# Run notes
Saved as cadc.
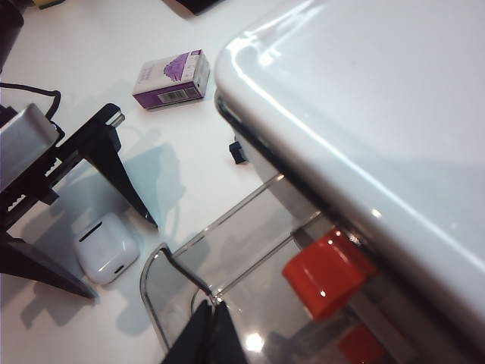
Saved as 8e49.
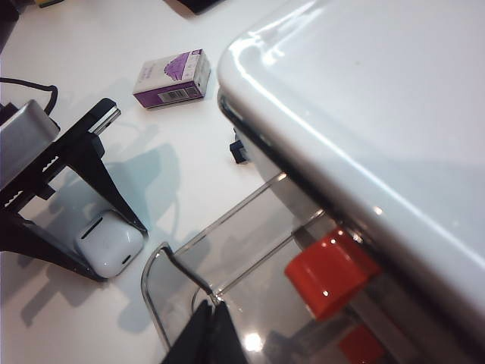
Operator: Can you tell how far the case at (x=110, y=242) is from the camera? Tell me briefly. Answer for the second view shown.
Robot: Looks like 0.265 m.
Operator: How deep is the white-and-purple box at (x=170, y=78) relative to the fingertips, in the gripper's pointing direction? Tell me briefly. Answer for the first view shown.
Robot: It's 0.300 m.
